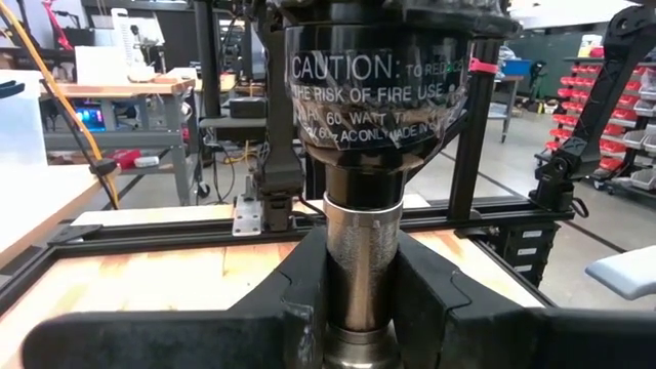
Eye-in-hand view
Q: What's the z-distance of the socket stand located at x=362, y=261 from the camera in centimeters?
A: 8.3cm
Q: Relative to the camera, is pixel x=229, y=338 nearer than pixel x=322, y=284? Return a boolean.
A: True
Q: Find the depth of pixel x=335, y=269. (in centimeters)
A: 8.7cm
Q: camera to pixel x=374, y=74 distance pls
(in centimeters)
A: 6.6cm
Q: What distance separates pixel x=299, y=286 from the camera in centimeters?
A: 6.7cm
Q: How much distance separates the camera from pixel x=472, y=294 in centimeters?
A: 6.4cm
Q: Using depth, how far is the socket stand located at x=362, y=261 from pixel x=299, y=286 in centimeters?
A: 2.2cm
